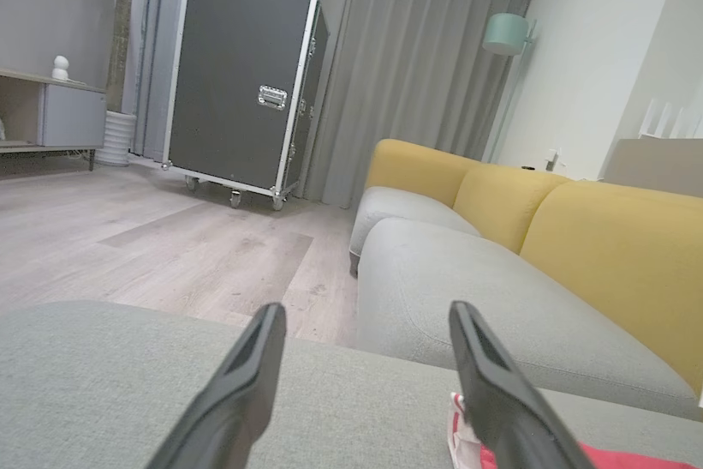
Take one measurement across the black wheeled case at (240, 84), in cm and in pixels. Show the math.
Actual span ≈ 71.8 cm
Endpoints: (174, 73), (299, 95)
Apparent span = √((299 − 174)² + (95 − 73)²) = 127 px
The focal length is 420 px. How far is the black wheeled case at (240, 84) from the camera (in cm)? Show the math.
Distance = focal length × actual span ÷ apparent span = 420 × 71.8 ÷ 127 = 237.4 cm
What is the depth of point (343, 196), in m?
3.67
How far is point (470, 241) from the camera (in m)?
1.41
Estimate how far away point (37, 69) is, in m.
2.30
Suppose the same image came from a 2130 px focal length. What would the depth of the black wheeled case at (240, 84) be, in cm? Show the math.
Distance = focal length × actual span ÷ apparent span = 2130 × 71.8 ÷ 127 = 1204.2 cm
